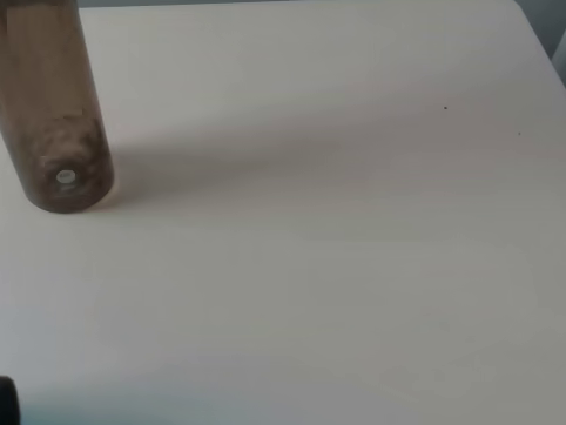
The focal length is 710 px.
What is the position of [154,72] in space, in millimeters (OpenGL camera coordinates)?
(-105, 115, -587)

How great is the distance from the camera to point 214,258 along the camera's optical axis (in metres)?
0.462

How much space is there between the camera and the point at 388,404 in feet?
1.314

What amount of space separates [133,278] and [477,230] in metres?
0.231

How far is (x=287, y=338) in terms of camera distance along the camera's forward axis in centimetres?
42.5

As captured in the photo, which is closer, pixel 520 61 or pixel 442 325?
pixel 442 325

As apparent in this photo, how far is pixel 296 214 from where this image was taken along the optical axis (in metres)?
0.491

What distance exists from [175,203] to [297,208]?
84mm

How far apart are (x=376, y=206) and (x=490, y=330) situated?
0.379ft

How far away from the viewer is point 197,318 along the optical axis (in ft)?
1.416

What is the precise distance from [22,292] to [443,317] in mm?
257

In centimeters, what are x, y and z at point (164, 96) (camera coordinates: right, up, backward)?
(-9.4, 9.2, -56.7)

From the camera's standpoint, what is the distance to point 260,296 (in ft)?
1.456

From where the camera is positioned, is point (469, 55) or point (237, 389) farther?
point (469, 55)

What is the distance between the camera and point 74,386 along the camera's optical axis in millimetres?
398

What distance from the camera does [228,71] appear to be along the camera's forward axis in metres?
0.592

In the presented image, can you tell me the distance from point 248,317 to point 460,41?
0.340 metres

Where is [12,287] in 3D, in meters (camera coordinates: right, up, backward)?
(-0.166, -0.046, -0.440)

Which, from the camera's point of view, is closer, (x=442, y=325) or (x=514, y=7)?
(x=442, y=325)

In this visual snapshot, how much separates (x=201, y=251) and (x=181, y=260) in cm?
1.4

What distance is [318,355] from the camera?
41.9 centimetres
